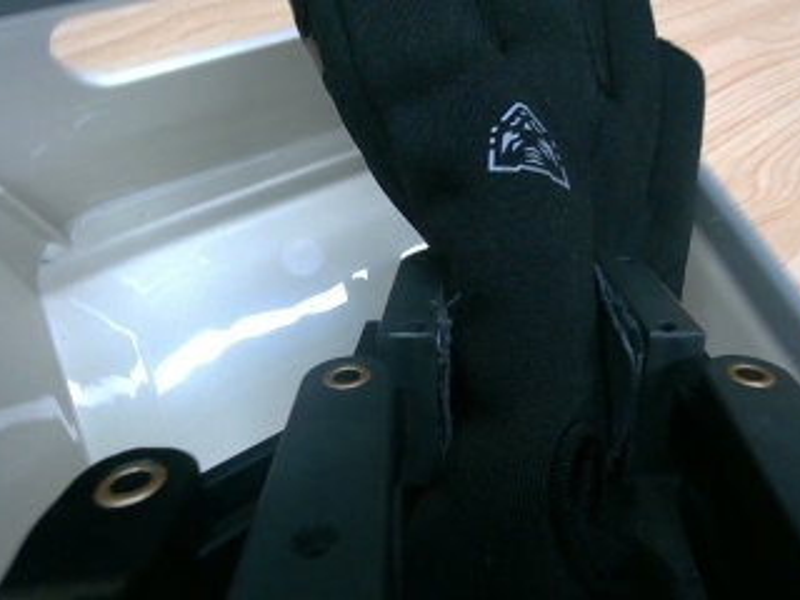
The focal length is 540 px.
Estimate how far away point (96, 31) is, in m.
0.230
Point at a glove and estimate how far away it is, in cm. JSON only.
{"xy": [513, 188], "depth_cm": 9.4}
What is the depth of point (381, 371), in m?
0.076
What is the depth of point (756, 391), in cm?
7.2
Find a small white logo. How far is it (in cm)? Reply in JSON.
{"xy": [526, 143], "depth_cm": 9.6}
